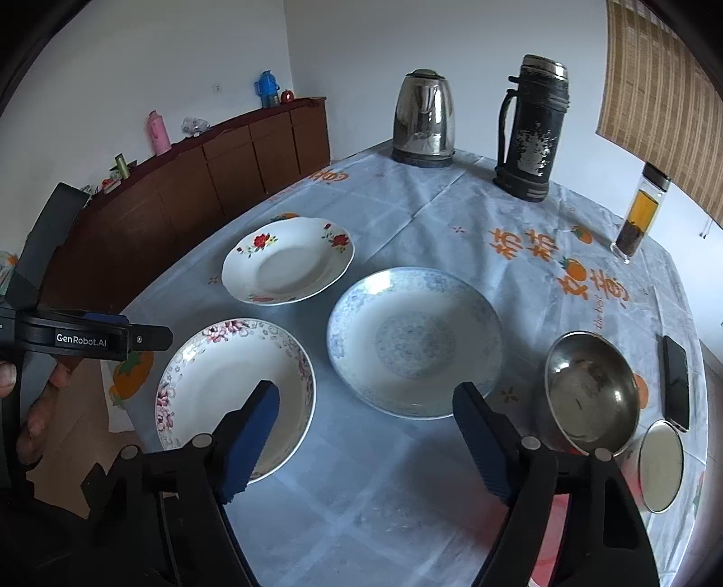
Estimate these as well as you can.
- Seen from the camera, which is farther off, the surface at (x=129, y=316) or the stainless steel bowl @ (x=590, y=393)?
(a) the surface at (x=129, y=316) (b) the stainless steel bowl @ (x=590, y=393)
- a
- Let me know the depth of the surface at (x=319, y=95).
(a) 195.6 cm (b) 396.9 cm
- a
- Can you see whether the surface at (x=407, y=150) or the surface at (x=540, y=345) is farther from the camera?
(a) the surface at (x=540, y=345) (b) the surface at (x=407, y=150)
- b
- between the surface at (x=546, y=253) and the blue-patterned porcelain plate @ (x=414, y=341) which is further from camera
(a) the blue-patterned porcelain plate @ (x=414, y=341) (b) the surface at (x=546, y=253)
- b
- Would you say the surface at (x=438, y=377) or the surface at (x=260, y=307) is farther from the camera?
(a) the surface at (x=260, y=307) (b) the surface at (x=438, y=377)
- a
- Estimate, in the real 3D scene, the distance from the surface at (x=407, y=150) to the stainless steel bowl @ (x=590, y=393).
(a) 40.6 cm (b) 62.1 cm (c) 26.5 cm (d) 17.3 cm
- b
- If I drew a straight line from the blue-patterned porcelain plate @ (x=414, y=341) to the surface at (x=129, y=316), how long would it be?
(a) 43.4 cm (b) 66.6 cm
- a
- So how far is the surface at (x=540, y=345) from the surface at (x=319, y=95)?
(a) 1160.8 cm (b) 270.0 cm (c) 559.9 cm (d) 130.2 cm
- b
